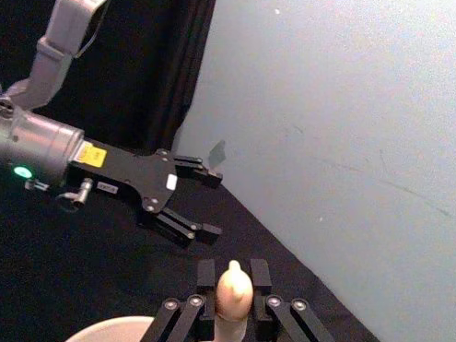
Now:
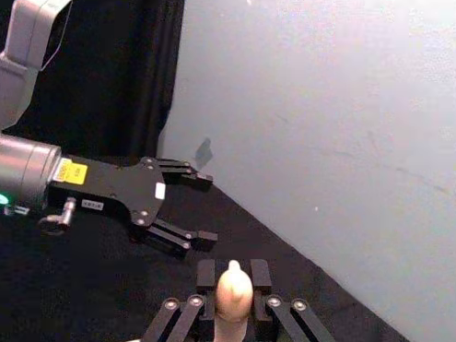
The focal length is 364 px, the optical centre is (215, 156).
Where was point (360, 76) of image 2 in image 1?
[376, 95]
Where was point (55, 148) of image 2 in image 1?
[79, 131]
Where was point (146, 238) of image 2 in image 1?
[153, 224]
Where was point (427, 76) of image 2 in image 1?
[441, 101]
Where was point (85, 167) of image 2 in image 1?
[104, 152]
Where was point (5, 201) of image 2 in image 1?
[28, 175]
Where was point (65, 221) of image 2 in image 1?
[81, 199]
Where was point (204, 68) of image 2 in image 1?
[227, 73]
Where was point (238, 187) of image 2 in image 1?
[247, 191]
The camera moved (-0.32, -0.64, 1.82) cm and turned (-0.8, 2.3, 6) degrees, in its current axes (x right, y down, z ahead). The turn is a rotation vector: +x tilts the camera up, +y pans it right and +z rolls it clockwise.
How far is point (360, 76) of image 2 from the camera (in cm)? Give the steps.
Same point in image 1: (376, 95)
Lens distortion: small
With the camera's turn undone = (376, 95) rotated by (0.8, -2.3, -6) degrees = (352, 75)
Disparity in x = 352 - 360 = -8 px, too small to triangulate
Depth: about 48.0 cm
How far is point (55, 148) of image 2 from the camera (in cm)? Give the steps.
Same point in image 1: (79, 131)
Lens distortion: small
With the camera's turn undone = (79, 131) rotated by (0.8, -2.3, -6) degrees = (60, 141)
Disparity in y = 141 - 148 = -7 px, too small to triangulate
Depth: about 31.0 cm
